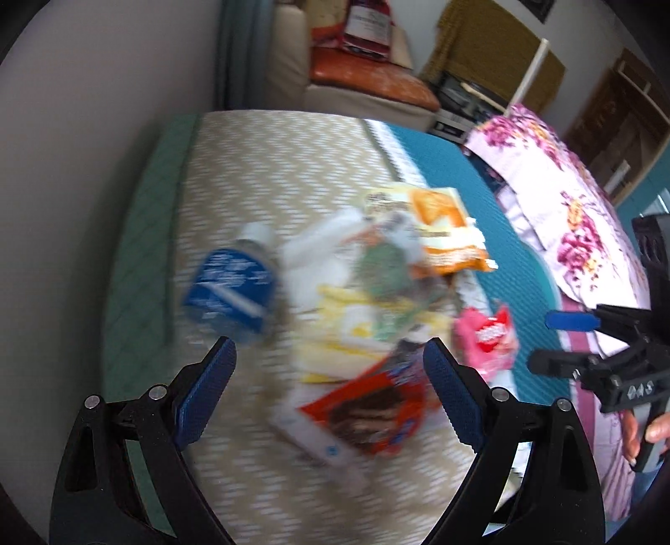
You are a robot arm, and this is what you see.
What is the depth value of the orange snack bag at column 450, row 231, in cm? It's roughly 22.8 centimetres from the lens.
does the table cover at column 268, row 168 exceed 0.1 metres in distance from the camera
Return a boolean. true
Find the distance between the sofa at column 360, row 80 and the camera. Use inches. That's 33.3 inches.
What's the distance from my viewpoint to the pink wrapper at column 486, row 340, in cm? It's 19.8 centimetres away.
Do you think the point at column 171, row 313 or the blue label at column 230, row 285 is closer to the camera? The blue label at column 230, row 285 is closest.
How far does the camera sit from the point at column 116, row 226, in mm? Roughly 221 millimetres from the viewpoint.
